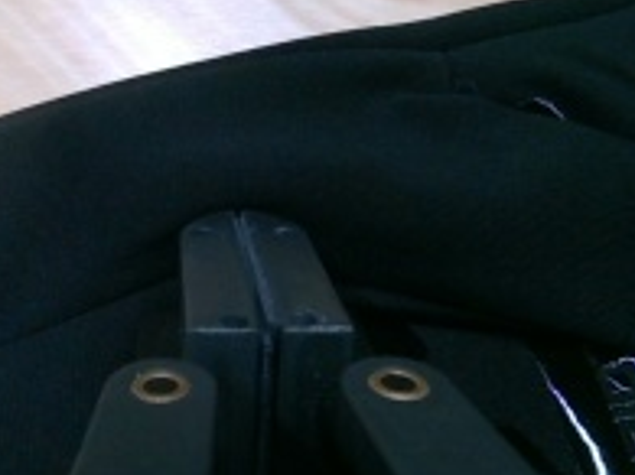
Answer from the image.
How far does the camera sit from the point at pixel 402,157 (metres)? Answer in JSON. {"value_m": 0.108}
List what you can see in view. Dark fabric, some loose light threads, a pale surface and the gripper's own fingers.
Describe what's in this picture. A dark gripper with its two fingers closed is pressed up against dark fabric, with a pale surface visible at the top left.
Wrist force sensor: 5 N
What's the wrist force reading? 5 N
